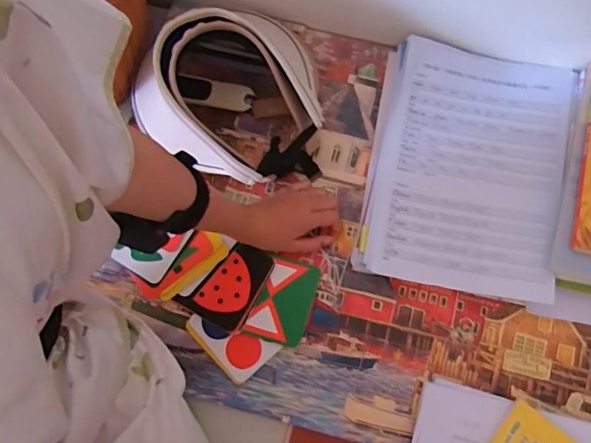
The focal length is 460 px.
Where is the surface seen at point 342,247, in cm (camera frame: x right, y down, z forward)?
(5.8, 3.2, 55.7)

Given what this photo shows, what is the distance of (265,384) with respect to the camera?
522 millimetres

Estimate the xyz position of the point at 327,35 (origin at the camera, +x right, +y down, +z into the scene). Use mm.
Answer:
(44, -245, 620)

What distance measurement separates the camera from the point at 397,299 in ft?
1.754

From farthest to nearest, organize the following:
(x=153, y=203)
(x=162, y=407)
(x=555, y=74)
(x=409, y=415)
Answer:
1. (x=555, y=74)
2. (x=409, y=415)
3. (x=162, y=407)
4. (x=153, y=203)

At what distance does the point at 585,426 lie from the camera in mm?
470

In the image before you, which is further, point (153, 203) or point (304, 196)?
point (304, 196)

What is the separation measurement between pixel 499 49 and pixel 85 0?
465mm

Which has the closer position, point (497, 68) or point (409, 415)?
point (409, 415)

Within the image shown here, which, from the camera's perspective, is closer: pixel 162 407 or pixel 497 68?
pixel 162 407

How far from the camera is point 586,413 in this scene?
47.9cm

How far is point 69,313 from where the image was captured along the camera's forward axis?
0.410m

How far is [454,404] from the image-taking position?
48.2 centimetres

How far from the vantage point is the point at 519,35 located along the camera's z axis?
536 millimetres

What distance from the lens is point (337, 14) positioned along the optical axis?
1.935 feet

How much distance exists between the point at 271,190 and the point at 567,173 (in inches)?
13.59

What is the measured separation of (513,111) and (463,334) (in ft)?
0.921

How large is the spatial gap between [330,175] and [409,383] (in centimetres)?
26.8

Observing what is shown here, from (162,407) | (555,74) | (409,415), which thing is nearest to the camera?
(162,407)

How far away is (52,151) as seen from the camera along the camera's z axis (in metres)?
0.267

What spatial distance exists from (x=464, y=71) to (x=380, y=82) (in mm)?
106

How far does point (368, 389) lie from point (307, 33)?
1.500 feet

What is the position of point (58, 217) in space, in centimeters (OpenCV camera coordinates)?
(-13.5, -0.2, 27.7)
